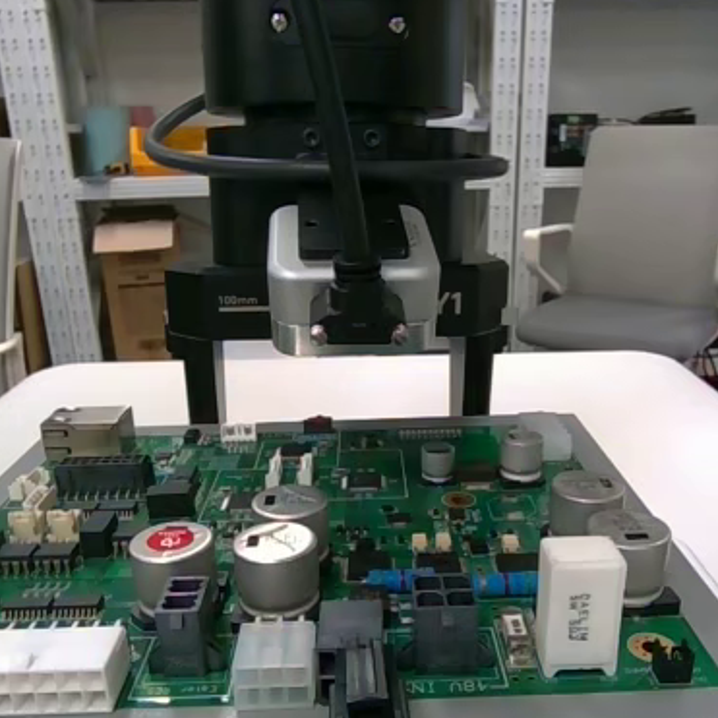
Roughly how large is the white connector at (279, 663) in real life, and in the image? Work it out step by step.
Real span ≈ 1.6 cm
Endpoints: (232, 666), (319, 662)
Span in pixels = √((319 − 232)² + (666 − 662)²) = 87 px
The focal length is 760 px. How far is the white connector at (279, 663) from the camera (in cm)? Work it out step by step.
Distance from the camera = focal length × real span ÷ span in pixels = 760 × 1.6 ÷ 87 = 14.0 cm
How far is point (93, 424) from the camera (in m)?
0.25
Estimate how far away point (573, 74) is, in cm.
260.1
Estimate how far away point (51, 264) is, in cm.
232.4
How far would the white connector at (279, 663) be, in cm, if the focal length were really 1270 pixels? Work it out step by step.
Distance from the camera = focal length × real span ÷ span in pixels = 1270 × 1.6 ÷ 87 = 23.4 cm
